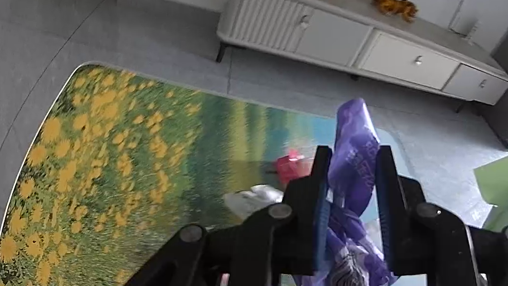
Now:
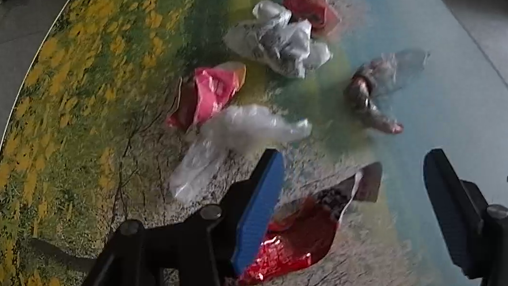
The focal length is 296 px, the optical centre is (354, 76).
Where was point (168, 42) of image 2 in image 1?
[173, 180]
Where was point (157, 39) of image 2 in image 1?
[162, 173]
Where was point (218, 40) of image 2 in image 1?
[218, 192]
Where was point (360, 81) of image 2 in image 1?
hidden
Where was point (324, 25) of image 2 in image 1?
hidden
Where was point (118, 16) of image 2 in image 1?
[123, 126]
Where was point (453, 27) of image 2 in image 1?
hidden
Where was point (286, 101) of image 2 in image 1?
hidden
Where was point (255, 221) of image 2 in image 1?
on the gripper
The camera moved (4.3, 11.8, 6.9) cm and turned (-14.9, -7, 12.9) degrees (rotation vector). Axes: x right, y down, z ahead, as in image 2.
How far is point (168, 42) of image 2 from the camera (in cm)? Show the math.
In image 1: (173, 180)
Lens distortion: too large to triangulate
Depth by eye ≈ 26.3 cm
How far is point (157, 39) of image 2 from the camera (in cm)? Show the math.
In image 1: (162, 173)
Lens distortion: too large to triangulate
Depth by eye ≈ 26.2 cm
